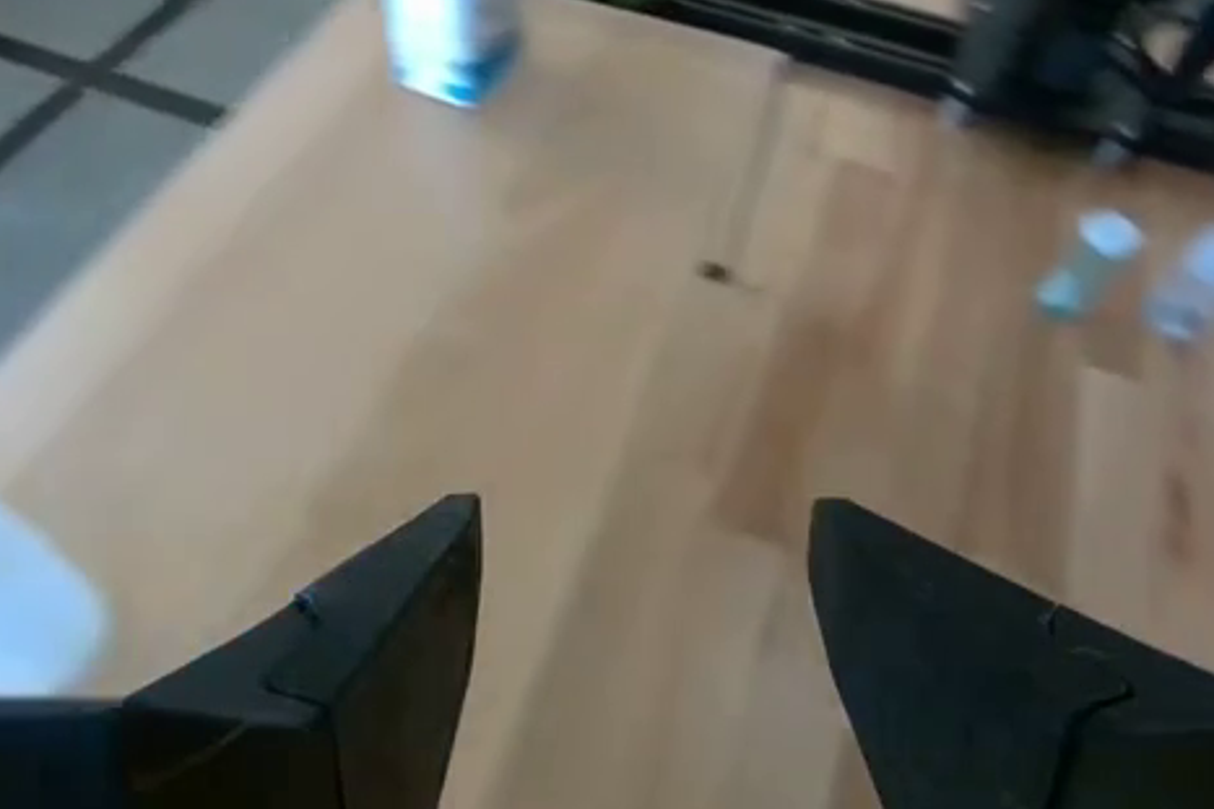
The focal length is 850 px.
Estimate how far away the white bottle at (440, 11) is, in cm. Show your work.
Real size ≈ 5.2 cm
Endpoints: (386, 11), (518, 11)
Size in the image = 518 − 386 = 132 px
Distance = focal length × real size ÷ size in the image = 850 × 5.2 ÷ 132 = 33.5 cm
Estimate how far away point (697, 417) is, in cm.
44.2
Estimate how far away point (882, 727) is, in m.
0.089
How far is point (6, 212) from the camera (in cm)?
161.9
